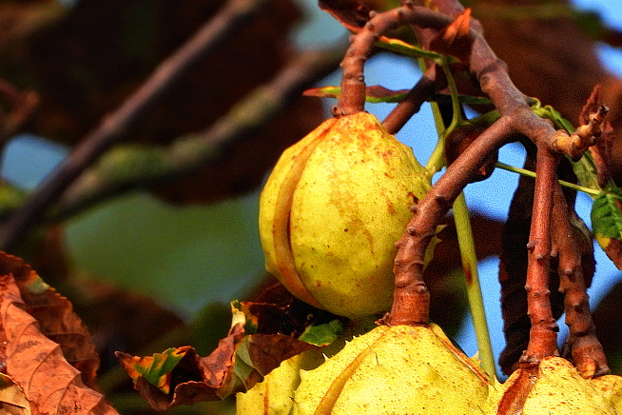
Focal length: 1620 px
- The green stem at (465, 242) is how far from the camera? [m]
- around 0.395 m
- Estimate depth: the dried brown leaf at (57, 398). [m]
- around 0.354 m
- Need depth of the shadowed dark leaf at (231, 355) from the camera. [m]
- around 0.364 m
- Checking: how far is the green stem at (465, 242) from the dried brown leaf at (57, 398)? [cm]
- around 10.8 cm
